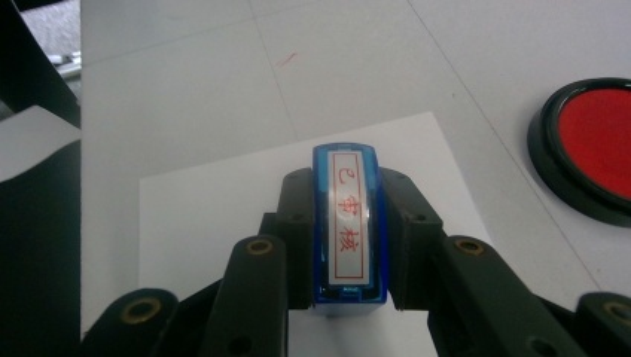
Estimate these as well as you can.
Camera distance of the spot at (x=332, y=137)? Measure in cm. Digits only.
16.0
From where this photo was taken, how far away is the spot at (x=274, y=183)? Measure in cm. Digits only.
15.1
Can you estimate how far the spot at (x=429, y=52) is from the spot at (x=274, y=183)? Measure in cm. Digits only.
11.2
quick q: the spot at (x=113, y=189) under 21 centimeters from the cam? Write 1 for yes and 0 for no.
1
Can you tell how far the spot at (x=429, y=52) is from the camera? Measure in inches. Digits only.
7.0
